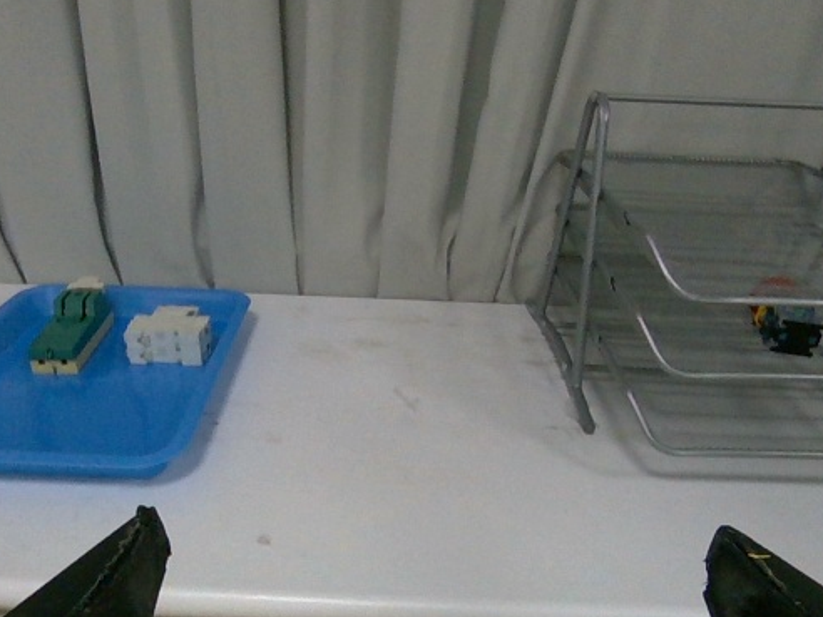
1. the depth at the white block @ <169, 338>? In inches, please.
Roughly 25in.
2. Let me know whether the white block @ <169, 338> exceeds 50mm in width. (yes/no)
yes
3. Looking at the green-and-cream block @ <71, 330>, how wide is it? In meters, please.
I'd estimate 0.05m.
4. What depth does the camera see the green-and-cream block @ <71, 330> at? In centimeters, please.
It's about 65cm away.
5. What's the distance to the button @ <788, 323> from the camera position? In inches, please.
Looks like 26in.
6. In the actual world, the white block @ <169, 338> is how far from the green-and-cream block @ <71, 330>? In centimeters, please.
That's roughly 10cm.
